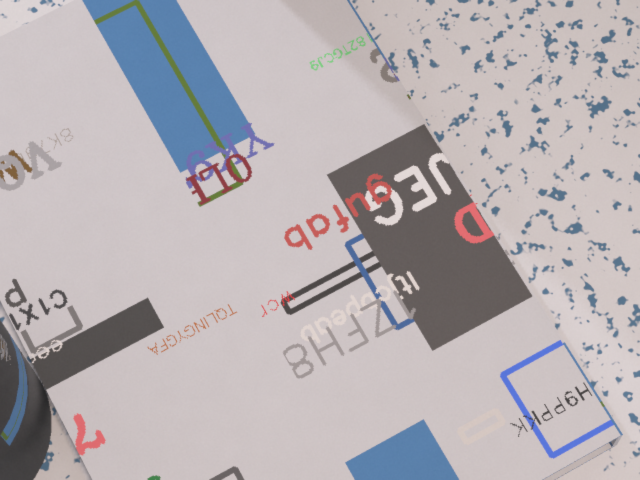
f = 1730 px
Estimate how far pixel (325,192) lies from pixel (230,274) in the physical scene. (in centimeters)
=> 4.1 centimetres
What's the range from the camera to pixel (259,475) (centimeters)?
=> 52.8 centimetres
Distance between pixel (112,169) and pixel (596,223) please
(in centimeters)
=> 15.9 centimetres
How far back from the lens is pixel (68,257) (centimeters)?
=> 55.4 centimetres
